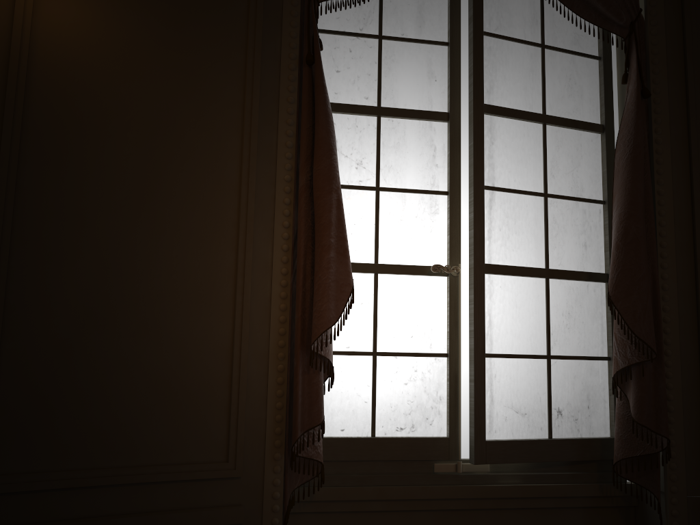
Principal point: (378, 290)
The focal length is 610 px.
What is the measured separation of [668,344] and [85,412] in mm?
1893

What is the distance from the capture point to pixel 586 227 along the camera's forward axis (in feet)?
7.95

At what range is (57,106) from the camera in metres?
1.72

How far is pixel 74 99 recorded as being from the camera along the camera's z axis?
1.74m

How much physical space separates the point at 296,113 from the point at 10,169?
86cm

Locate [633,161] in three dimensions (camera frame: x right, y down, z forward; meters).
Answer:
(0.91, -0.46, 2.15)

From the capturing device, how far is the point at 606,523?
2.31 m

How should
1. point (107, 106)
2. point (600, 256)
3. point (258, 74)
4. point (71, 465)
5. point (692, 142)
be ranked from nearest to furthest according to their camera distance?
point (71, 465) → point (107, 106) → point (258, 74) → point (692, 142) → point (600, 256)

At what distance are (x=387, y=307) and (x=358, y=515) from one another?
2.49 feet

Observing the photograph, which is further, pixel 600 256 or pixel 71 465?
pixel 600 256

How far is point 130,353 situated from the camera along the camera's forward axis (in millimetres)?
1747

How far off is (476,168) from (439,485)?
3.85ft

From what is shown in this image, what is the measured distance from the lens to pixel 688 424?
2107 millimetres

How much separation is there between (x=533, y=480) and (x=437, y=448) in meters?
0.38

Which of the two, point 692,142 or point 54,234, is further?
point 692,142

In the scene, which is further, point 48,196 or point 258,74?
point 258,74

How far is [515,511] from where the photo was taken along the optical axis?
2.26m

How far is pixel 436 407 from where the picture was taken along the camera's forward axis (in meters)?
2.26

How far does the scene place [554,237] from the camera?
2.37 m

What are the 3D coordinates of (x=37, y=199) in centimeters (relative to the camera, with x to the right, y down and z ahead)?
(-94, -25, 167)

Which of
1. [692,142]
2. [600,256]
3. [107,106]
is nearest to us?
[107,106]

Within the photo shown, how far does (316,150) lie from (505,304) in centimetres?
90

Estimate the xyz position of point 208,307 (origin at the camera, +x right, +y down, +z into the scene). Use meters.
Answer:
(-0.52, 0.05, 1.86)
